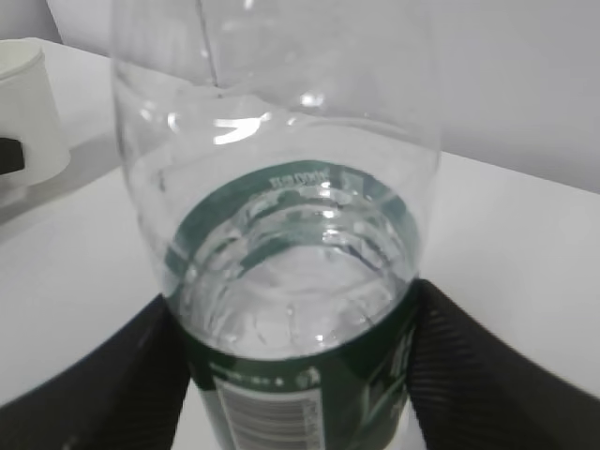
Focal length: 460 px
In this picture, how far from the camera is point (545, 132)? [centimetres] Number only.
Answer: 35.8
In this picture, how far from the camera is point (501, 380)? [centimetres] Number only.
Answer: 7.4
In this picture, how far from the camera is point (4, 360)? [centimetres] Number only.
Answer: 25.7
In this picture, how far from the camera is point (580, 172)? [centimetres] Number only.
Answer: 35.8
